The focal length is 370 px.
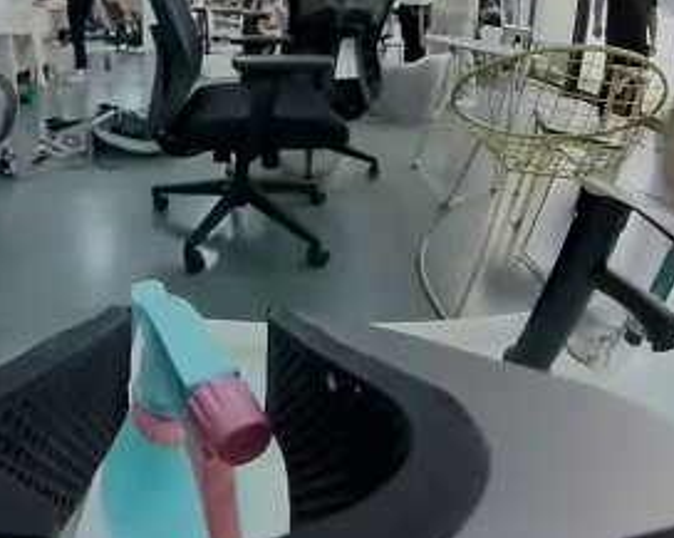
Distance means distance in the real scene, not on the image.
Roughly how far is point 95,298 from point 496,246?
1398mm

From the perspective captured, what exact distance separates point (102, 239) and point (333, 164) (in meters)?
1.15

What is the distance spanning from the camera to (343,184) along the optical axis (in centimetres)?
169.3

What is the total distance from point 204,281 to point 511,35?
503.9 centimetres

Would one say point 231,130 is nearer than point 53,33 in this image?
Yes

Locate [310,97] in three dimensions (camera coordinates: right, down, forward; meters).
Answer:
(-0.060, -0.539, 1.142)

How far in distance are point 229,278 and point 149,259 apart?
0.840ft

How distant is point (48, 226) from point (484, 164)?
2.18m

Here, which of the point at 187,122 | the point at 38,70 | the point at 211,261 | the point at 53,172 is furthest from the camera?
the point at 38,70

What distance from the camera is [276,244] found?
1.26 meters

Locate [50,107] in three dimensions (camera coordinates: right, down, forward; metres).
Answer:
(-1.967, -1.033, 1.921)

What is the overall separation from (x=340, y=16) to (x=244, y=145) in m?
0.71

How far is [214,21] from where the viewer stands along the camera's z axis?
4.18 metres

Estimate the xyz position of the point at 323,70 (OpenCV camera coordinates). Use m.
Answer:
(-0.008, -0.447, 0.802)

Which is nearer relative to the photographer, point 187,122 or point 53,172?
point 187,122

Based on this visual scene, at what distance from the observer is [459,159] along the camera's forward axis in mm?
2156

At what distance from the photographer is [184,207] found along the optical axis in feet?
4.33

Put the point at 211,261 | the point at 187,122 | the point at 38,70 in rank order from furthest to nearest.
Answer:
the point at 38,70 → the point at 211,261 → the point at 187,122

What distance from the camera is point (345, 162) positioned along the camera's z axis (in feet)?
6.22

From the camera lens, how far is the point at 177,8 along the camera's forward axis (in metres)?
0.71

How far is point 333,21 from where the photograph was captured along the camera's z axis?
1.19 metres

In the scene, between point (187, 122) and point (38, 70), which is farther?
point (38, 70)

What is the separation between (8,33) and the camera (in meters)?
1.51
